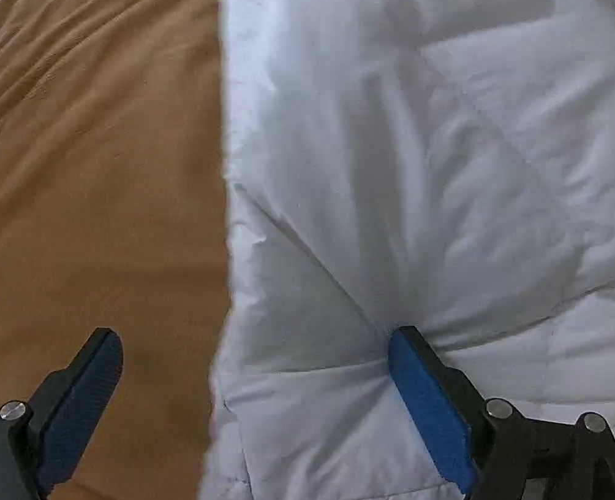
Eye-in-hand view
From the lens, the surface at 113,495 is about 11.0 centimetres away.
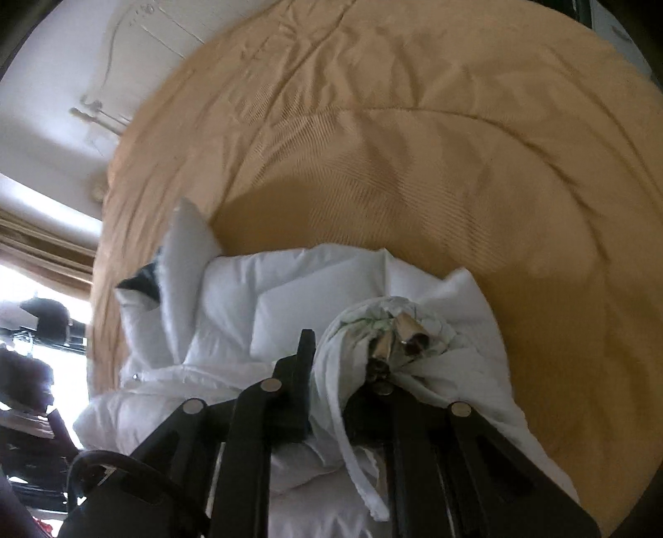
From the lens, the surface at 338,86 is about 20.1 centimetres away.
